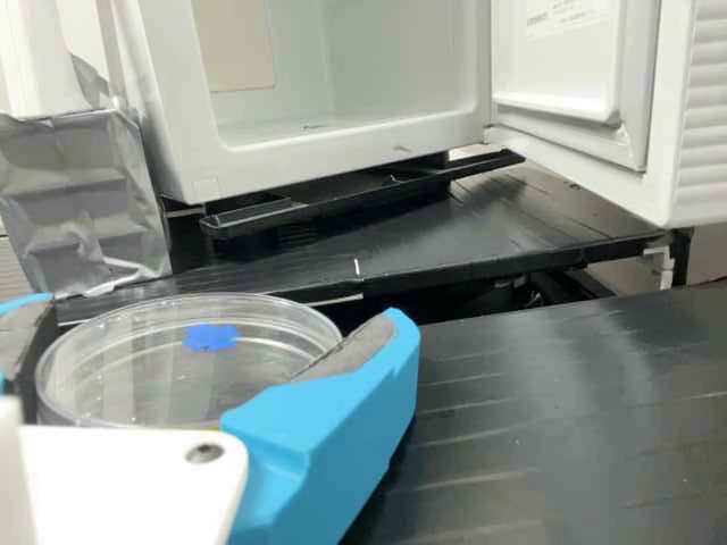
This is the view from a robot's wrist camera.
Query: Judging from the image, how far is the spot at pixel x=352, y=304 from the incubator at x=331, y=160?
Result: 16.7 cm
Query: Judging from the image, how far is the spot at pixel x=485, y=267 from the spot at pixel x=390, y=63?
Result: 38.3 cm
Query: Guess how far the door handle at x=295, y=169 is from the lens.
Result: I'd need a view that shows the door handle, and this one doesn't.
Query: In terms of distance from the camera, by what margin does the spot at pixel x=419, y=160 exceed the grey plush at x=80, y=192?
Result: I'd need a view that shows the grey plush, and this one doesn't.
